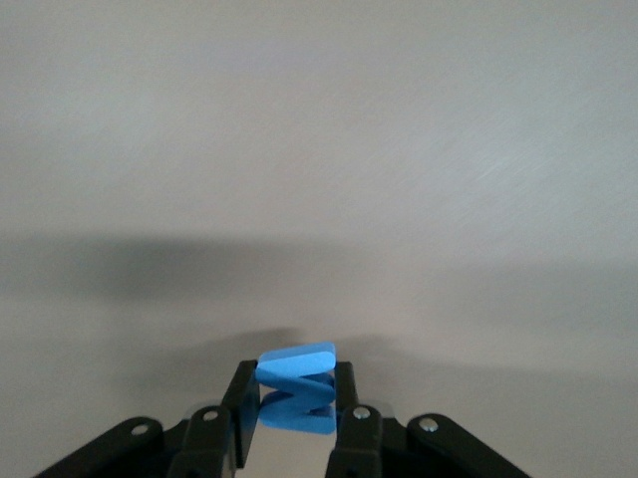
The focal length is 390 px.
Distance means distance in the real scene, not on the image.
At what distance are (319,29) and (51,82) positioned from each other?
13.6cm

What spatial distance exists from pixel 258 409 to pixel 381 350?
0.223 feet

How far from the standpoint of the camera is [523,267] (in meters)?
0.189

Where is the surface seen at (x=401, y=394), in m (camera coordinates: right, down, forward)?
(0.041, 0.078, 0.195)

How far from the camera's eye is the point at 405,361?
0.194 m

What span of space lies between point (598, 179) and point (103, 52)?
9.87 inches

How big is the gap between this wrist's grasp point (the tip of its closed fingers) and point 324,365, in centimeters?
2.4

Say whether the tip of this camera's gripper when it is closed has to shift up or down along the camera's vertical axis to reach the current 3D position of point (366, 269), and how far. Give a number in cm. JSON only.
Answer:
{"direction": "up", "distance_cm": 4.5}

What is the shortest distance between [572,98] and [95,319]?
26.2 cm

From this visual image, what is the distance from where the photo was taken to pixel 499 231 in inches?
7.40

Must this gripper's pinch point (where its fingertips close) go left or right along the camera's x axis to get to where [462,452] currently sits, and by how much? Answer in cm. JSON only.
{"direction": "right", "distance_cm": 4.6}

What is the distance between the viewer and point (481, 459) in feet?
0.307

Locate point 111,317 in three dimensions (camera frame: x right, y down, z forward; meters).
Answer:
(-0.109, 0.040, 0.199)

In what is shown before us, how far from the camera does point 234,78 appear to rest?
18.8 cm

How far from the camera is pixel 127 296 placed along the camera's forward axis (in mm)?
197

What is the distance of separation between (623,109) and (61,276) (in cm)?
29.1

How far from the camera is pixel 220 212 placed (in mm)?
193

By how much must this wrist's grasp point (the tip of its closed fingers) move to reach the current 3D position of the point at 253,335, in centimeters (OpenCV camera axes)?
(-2.3, -1.2, 3.2)

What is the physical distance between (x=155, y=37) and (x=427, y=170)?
14.9 cm

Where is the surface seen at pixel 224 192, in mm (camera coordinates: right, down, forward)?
(-48, -24, 192)

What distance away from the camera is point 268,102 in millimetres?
188

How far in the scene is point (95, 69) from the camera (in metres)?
0.190
